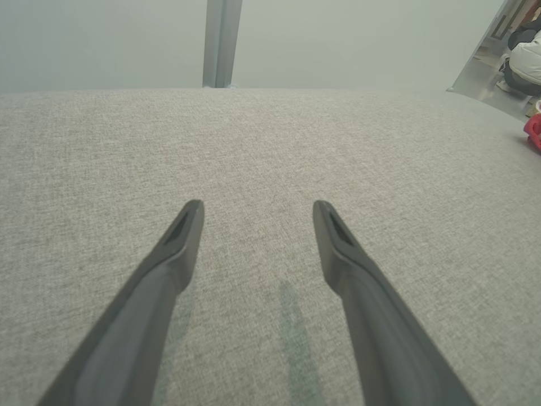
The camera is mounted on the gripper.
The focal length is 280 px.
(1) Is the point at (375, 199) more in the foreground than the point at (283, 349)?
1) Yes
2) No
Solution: 2)
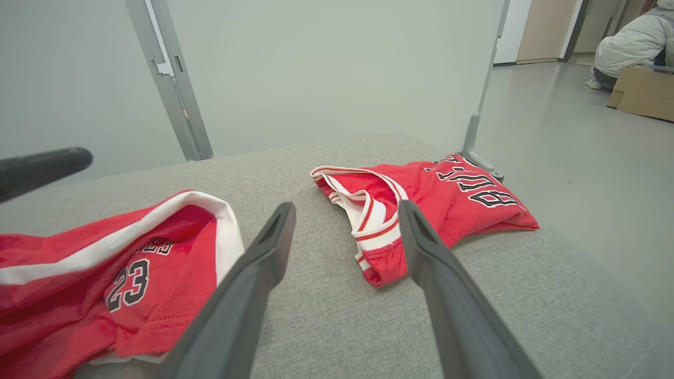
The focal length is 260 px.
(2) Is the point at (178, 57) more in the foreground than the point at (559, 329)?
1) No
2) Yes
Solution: 1)
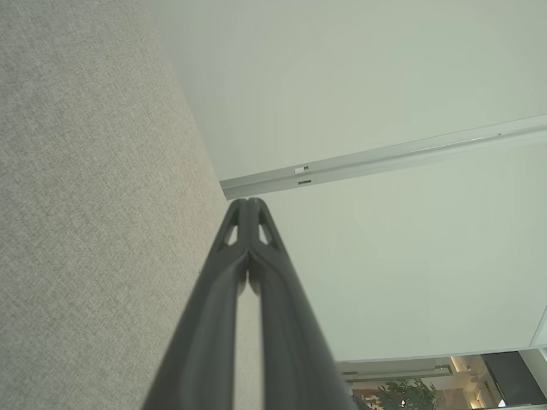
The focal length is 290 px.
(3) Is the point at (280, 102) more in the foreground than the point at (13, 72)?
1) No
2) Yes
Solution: 1)
